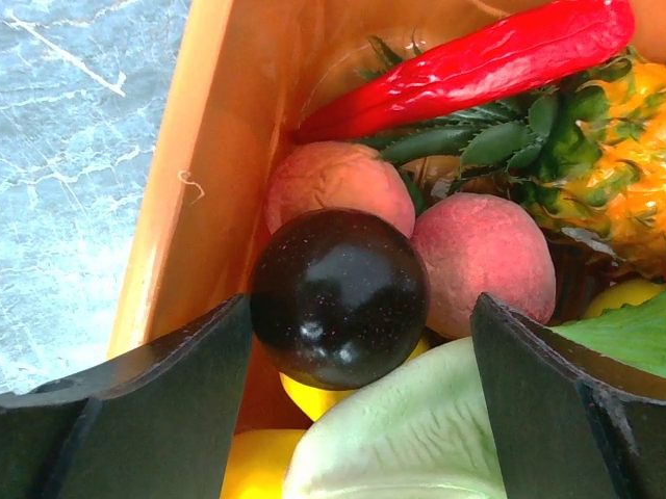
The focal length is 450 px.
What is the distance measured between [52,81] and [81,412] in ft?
0.834

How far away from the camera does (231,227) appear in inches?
6.15

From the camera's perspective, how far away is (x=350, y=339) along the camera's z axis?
13.9cm

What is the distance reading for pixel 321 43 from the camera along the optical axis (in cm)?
19.0

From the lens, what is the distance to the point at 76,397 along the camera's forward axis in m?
0.068

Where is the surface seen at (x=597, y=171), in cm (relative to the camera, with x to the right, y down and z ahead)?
(10.6, -3.1, 17.1)

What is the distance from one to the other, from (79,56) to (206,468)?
24.2 centimetres

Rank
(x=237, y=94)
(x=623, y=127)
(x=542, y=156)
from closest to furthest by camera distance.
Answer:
(x=237, y=94)
(x=623, y=127)
(x=542, y=156)

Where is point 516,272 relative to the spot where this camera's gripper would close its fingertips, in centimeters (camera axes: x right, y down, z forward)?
(6.5, -0.8, 2.9)

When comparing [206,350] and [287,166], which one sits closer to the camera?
[206,350]

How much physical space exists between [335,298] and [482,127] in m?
0.106

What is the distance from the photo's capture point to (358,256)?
14.3 centimetres

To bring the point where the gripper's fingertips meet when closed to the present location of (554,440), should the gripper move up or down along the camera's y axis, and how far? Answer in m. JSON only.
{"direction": "down", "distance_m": 0.019}

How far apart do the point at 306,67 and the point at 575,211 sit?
0.130m

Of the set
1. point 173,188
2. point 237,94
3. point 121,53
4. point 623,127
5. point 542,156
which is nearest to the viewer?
point 173,188

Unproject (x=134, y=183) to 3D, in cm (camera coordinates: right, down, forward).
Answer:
(-11.2, -3.8, 26.4)

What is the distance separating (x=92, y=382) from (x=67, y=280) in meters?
0.216

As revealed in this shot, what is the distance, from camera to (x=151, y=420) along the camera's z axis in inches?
3.20

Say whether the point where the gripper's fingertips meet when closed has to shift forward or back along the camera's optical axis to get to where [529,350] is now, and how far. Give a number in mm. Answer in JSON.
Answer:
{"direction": "back", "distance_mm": 55}

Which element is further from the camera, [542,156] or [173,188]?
[542,156]

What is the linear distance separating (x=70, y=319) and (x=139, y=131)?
11.5 cm

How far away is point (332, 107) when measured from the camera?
197mm

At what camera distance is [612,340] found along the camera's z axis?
0.129 m

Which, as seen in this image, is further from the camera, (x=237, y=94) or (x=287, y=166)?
(x=287, y=166)

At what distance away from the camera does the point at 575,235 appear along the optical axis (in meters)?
0.195

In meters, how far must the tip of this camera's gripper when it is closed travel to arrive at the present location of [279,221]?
0.059

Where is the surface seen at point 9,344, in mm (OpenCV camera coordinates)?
(-183, 54, 268)
